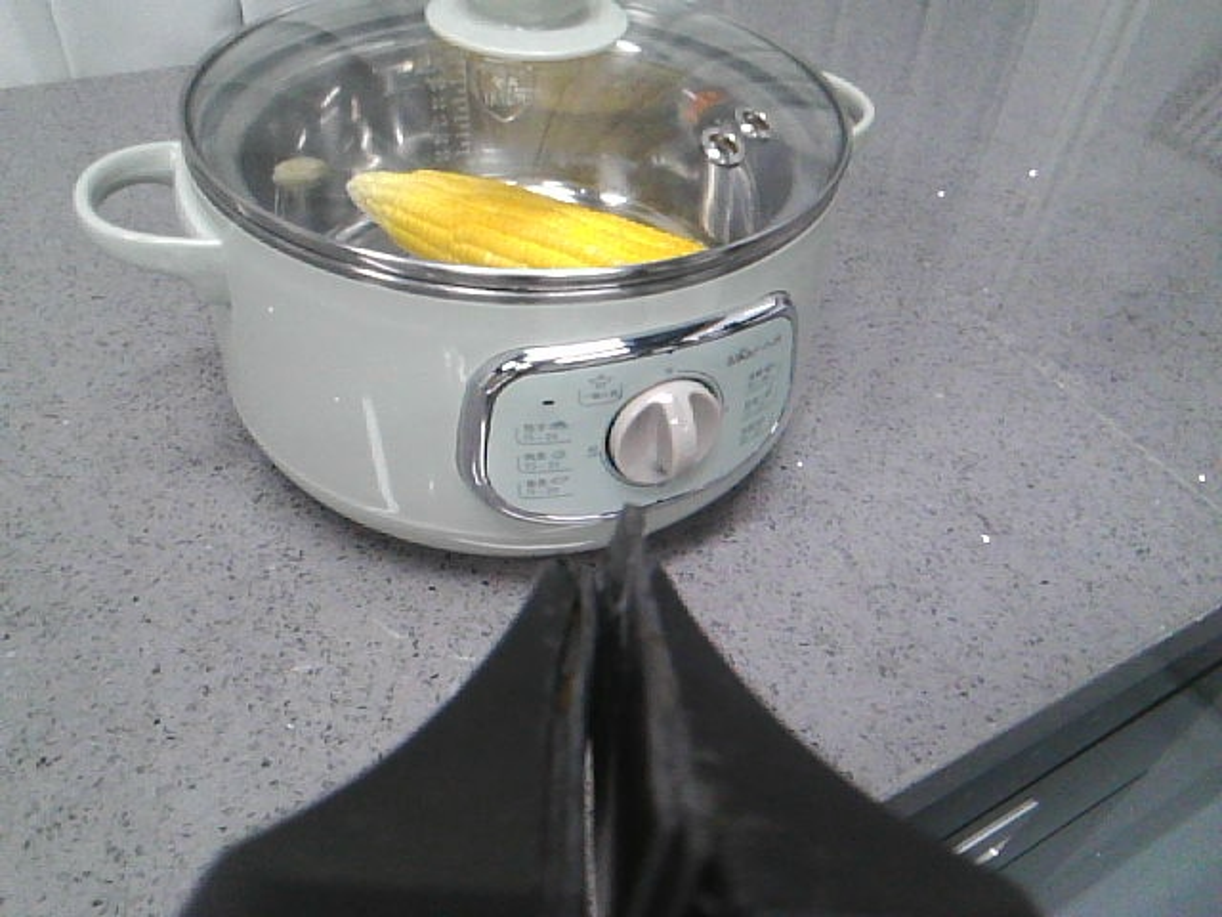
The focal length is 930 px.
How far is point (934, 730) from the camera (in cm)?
31.8
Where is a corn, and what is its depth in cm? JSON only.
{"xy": [451, 218], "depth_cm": 37.8}
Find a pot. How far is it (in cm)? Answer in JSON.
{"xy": [461, 405], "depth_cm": 28.4}
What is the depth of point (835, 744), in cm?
31.2
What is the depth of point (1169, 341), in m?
0.49
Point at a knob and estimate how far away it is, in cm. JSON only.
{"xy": [663, 430], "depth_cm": 29.1}
